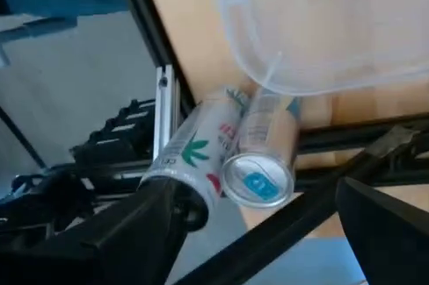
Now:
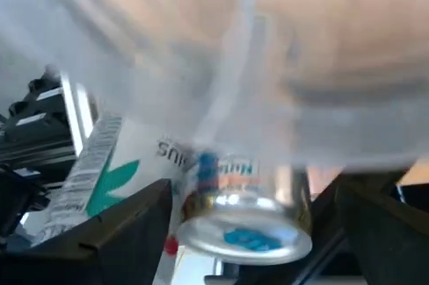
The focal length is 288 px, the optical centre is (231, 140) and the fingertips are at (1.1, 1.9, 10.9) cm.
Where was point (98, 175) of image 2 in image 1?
[185, 144]
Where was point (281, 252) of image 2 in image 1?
[277, 198]
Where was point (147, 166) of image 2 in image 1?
[211, 145]
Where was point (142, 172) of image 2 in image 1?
[209, 148]
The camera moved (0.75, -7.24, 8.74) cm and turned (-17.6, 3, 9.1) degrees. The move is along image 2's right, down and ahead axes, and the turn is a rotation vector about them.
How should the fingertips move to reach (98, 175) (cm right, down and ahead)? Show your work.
Match in image 1: (185, 144)
Lens distortion: small
Without the rotation = (185, 144) rotated by (17.6, -3, -9.1) degrees = (161, 62)
Disparity in y = 62 - 175 = -113 px
Pixels from centre = 62 - 140 = -78 px
Depth = (focal length × move down - pixels from centre × move ahead) / disparity = (288 × (-7.24) - (-78) × 8.74) / (-113) = (-2085.12 - (-681.72)) / (-113) = -1403.4 / (-113) = 12.4 cm
Right of the camera = (x - centre x) × depth / focal length = (98 - 231) × 12.4 / 288 = -5.7 cm
Down from the camera = (y - centre y) × depth / focal length = (175 - 140) × 12.4 / 288 = 1.5 cm
Offset = (right, down, depth) - fingertips = (-5.7, 1.5, 12.4) - (1.1, 1.9, 10.9) = (-6.8, -0.4, 1.5) cm
Between the fingers? no
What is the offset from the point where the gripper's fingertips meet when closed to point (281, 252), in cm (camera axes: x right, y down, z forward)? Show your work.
Match in image 1: (277, 198)
Lens distortion: small
Without the rotation = (277, 198) rotated by (17.6, -3, -9.1) degrees = (263, 102)
Disparity in y = 102 - 252 = -150 px
Pixels from centre = 102 - 140 = -38 px
Depth = (focal length × move down - pixels from centre × move ahead) / disparity = (288 × (-7.24) - (-38) × 8.74) / (-150) = (-2085.12 - (-332.12)) / (-150) = -1753 / (-150) = 11.7 cm
Right of the camera = (x - centre x) × depth / focal length = (281 - 231) × 11.7 / 288 = 2.0 cm
Down from the camera = (y - centre y) × depth / focal length = (252 - 140) × 11.7 / 288 = 4.5 cm
Offset = (right, down, depth) - fingertips = (2.0, 4.5, 11.7) - (1.1, 1.9, 10.9) = (0.9, 2.6, 0.8) cm
Between the fingers? no
